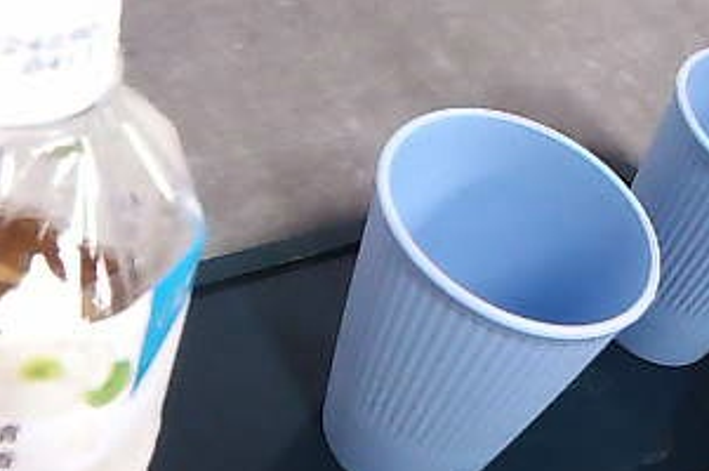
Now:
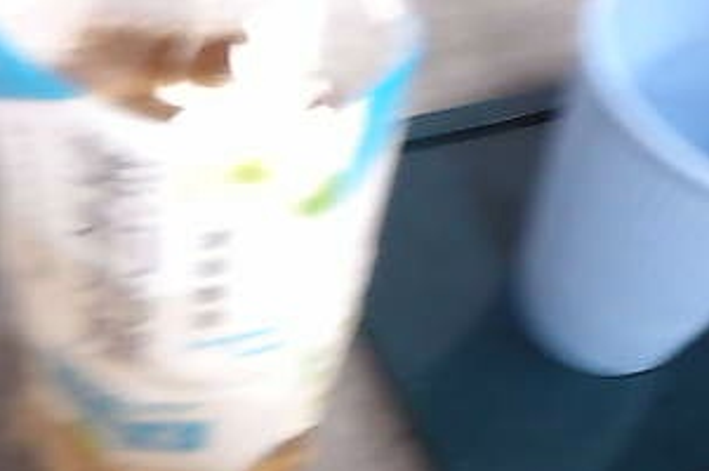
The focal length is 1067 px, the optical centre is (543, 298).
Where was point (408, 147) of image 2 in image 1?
[200, 292]
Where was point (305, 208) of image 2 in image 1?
[96, 396]
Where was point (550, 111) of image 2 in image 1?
[346, 247]
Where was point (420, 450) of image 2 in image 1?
out of view
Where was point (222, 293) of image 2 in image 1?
out of view
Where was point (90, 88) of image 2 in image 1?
out of view
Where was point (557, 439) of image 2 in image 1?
out of view
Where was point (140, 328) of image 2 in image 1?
out of view
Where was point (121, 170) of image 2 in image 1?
out of view
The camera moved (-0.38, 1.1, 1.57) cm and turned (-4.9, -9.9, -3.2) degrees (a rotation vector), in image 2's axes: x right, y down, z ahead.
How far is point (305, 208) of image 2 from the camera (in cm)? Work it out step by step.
Match in image 1: (96, 396)
Lens distortion: small
With the camera's turn undone = (96, 396) rotated by (4.9, 9.9, 3.2) degrees = (299, 283)
Parallax in y = 283 - 208 = 75 px
Pixels from centre = 283 - 298 = -15 px
Depth = (focal length × move down - pixels from centre × move ahead) / parallax = (1067 × 1.1 - (-15) × 1.57) / 75 = (1173.7 - (-23.55)) / 75 = 1197.25 / 75 = 16.0 cm
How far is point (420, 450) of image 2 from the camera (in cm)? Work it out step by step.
Match in image 1: out of view, so can't triangulate
Estimated depth ≈ 30.9 cm
